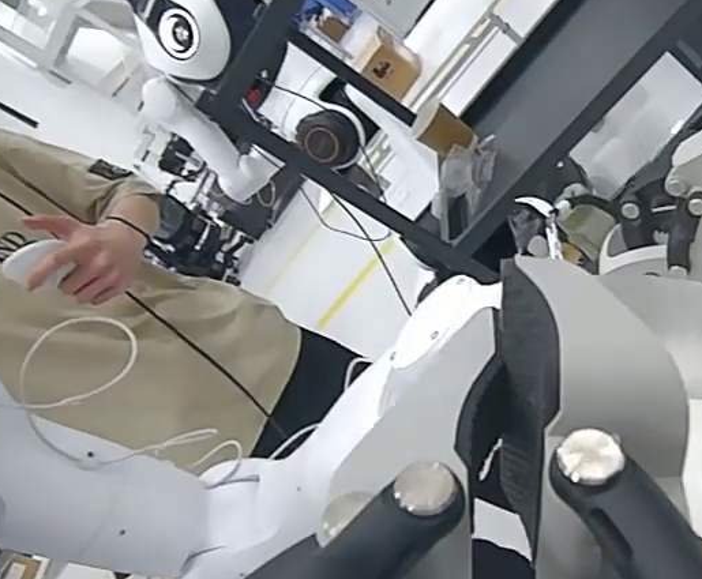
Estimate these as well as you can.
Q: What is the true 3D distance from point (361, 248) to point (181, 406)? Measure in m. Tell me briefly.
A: Somewhere around 1.922 m.
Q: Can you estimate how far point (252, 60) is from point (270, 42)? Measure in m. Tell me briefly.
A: About 0.028 m apart.
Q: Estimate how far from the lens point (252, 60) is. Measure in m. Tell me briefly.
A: It's about 0.720 m away.
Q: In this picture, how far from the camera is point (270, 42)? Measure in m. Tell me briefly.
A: Close to 0.705 m.
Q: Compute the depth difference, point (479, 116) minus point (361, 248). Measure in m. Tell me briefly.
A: I'd say -1.754 m.
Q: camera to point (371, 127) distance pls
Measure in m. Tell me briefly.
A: It's roughly 1.508 m from the lens.
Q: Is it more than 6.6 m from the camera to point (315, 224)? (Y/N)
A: N.
